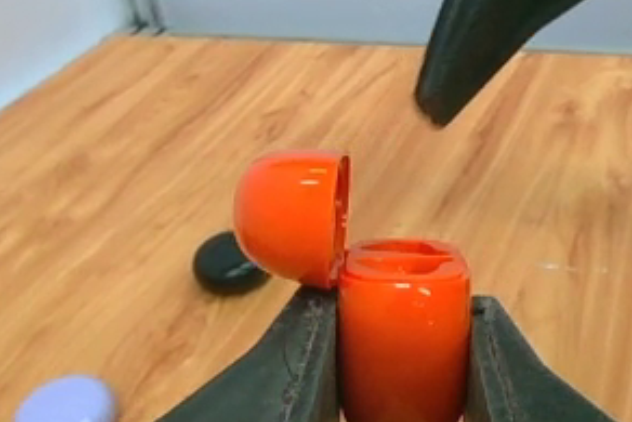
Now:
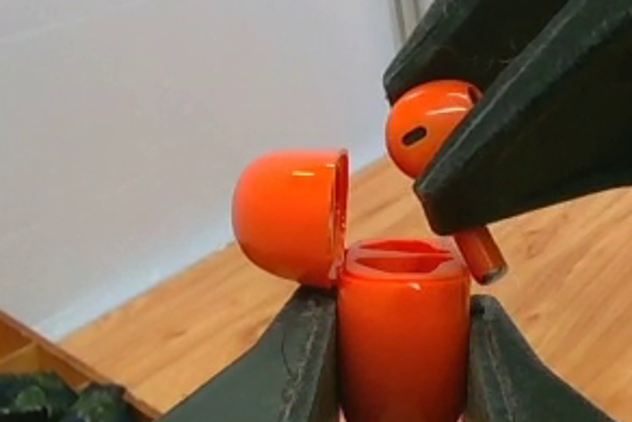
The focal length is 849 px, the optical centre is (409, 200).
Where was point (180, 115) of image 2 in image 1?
out of view
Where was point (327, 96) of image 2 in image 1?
out of view
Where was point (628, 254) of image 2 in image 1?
[372, 126]
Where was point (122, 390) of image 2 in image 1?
out of view
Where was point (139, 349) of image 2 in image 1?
out of view
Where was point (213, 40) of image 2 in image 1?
out of view
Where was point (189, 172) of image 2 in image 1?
out of view
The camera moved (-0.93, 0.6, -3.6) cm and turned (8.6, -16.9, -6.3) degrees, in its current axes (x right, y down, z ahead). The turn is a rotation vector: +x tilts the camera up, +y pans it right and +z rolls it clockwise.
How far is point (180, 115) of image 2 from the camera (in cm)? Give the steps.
Match in image 1: out of view, so can't triangulate
Depth ~ 79.6 cm
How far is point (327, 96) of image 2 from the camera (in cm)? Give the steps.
Match in image 1: out of view, so can't triangulate
Depth ~ 94.8 cm
